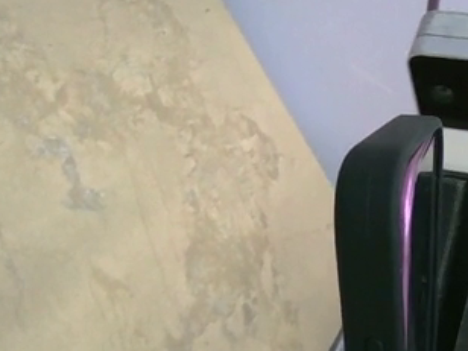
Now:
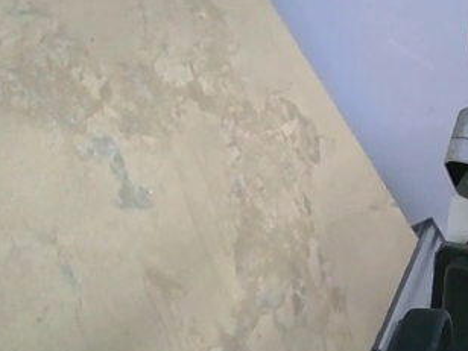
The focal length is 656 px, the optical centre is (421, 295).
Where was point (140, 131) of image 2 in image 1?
[94, 136]
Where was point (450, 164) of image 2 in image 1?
moved
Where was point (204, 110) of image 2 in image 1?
[161, 120]
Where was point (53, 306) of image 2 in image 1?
out of view
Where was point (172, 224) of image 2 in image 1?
[122, 227]
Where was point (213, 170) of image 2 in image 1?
[167, 179]
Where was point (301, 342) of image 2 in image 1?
out of view
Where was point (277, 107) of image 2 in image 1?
[236, 123]
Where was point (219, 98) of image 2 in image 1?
[178, 110]
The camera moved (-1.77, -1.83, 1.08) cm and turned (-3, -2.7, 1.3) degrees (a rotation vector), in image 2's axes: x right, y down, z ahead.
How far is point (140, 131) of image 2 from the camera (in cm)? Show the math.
In image 1: (94, 136)
Lens distortion: small
With the camera's turn undone = (94, 136) rotated by (3, 2.7, -1.3) degrees = (124, 110)
Disparity in y = 110 − 131 = -21 px
Pixels from centre = 110 − 295 = -185 px
Depth = (focal length × move down − pixels from centre × move ahead) / disparity = (656 × (-1.83) − (-185) × 1.08) / (-21) = (-1200.48 − (-199.8)) / (-21) = -1000.68 / (-21) = 47.7 cm
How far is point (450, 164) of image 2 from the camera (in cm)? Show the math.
In image 1: it moved, so can't triangulate
Depth by eye ≈ 24.4 cm
